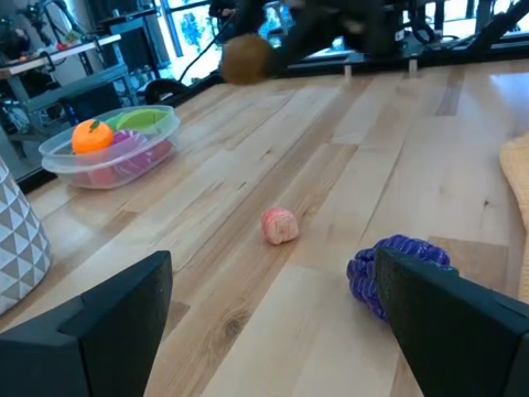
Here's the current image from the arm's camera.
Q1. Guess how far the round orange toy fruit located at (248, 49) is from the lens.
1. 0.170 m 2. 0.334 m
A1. 2. 0.334 m

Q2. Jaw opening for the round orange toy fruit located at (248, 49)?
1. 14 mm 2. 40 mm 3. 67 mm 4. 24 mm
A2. 2. 40 mm

